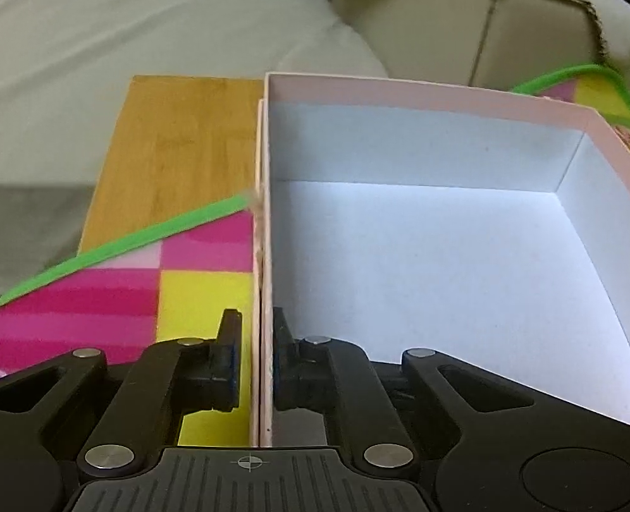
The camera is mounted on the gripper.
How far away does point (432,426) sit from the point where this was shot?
3.2 inches
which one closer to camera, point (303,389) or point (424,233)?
point (303,389)
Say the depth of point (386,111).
8.9 inches
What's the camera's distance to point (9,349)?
6.3 inches
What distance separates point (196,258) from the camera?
8.5 inches
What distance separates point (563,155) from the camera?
10.0 inches
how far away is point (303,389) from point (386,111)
6.5 inches
